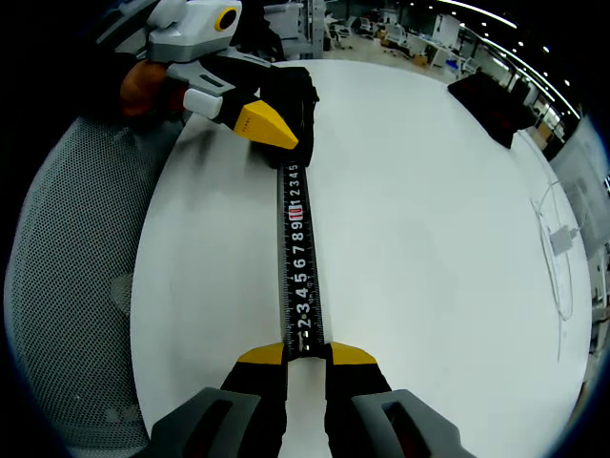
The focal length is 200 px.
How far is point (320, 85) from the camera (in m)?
0.252
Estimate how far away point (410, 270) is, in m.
0.141
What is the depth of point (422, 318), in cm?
12.7
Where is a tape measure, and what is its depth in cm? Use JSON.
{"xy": [303, 331], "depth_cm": 10.7}
